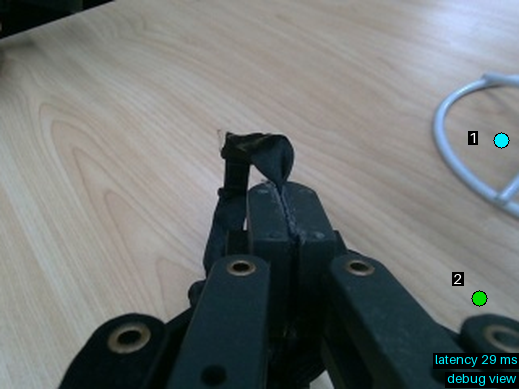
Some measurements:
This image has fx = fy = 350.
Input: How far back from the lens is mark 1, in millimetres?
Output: 209mm
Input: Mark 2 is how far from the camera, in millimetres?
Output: 148mm
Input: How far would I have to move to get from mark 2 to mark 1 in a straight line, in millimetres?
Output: 109mm
